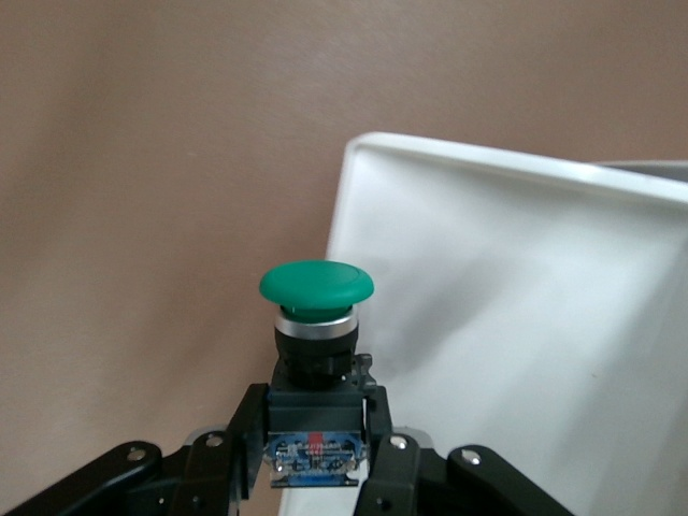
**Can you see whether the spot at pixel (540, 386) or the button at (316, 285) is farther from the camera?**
spot at pixel (540, 386)

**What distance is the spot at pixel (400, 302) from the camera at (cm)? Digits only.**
25.8

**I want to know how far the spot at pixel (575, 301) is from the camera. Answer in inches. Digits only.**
9.1

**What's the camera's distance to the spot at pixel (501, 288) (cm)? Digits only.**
24.0

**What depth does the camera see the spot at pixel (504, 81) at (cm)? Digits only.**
23.7

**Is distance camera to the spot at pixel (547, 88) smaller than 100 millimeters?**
Nope.

